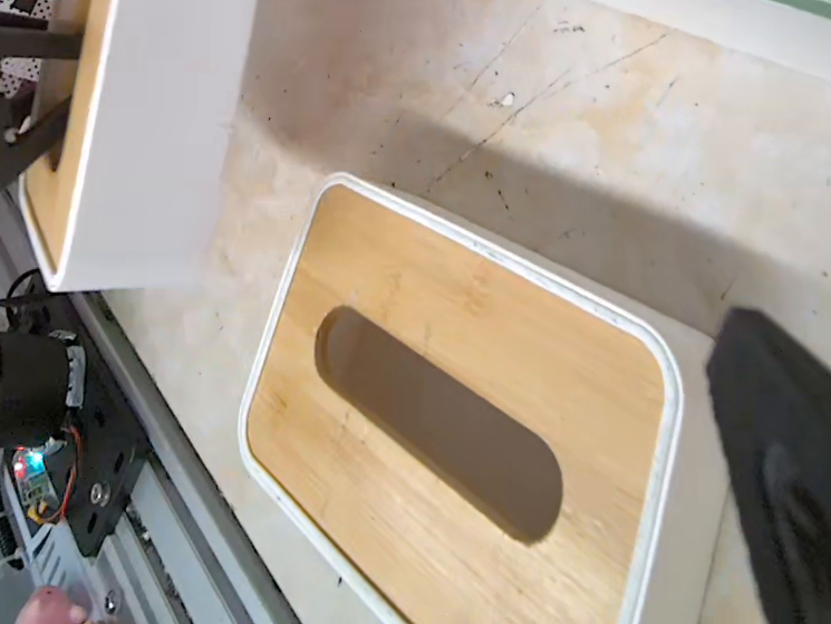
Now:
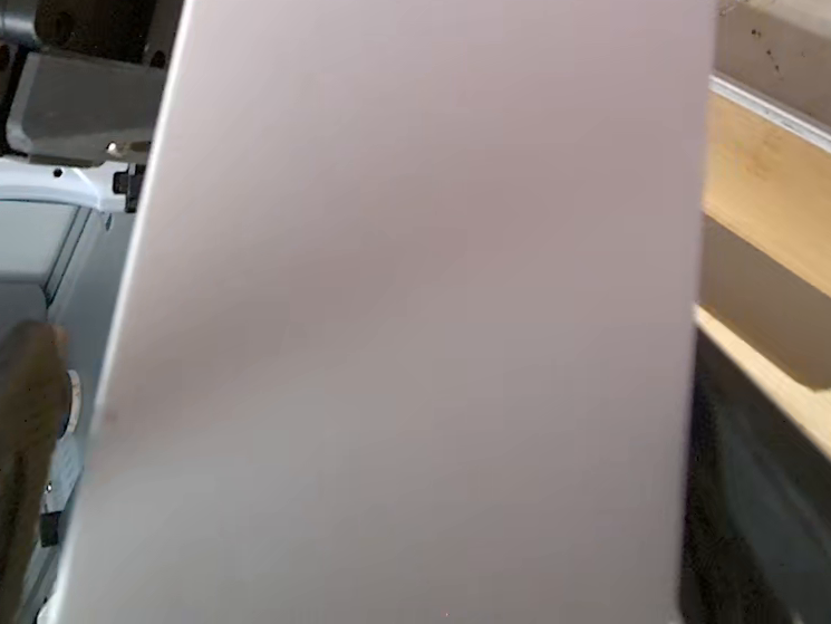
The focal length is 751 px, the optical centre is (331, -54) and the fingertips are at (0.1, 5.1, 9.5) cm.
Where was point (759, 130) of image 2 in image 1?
[470, 264]
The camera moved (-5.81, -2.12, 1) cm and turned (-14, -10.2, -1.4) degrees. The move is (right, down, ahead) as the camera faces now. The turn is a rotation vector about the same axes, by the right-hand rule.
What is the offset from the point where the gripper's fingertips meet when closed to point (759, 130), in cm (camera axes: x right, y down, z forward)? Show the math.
In image 1: (470, 264)
Lens distortion: small
Without the rotation = (470, 264) rotated by (14, 10.2, 1.4) degrees = (594, 78)
Parallax in x = 594 - 759 = -165 px
Pixels from centre = 594 - 331 = 263 px
Depth = (focal length * move right - pixels from centre * move ahead) / parallax = (751 * (-5.81) - 263 * 1) / (-165) = (-4363.31 - 263) / (-165) = -4626.31 / (-165) = 28.0 cm
Right of the camera ≈ 15.9 cm
Down from the camera ≈ 6.4 cm
Offset = (right, down, depth) - fingertips = (15.9, 6.4, 28.0) - (0.1, 5.1, 9.5) = (15.8, 1.3, 18.5) cm
If I closed now, would that point be between the fingertips? no
